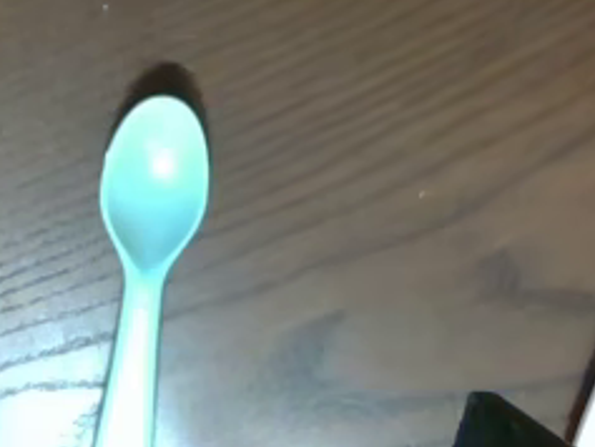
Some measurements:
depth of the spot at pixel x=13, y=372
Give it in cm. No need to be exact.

around 26 cm

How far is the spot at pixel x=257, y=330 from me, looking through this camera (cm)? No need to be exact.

around 27 cm

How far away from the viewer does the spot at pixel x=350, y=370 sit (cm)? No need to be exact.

around 28 cm

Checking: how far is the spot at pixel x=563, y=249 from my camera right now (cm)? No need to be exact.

around 28 cm

